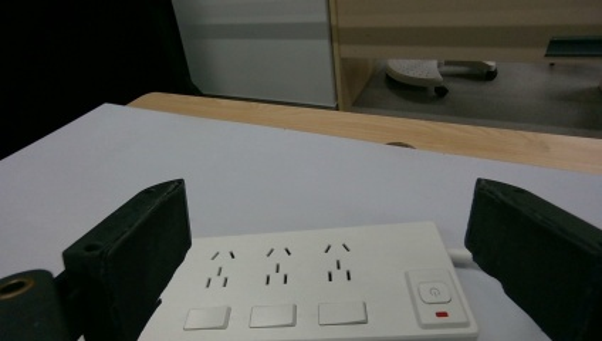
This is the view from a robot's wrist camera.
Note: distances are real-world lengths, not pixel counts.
(1) how far between the point at (323, 274) and the point at (314, 208)
Solution: 0.093 m
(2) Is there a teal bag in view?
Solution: no
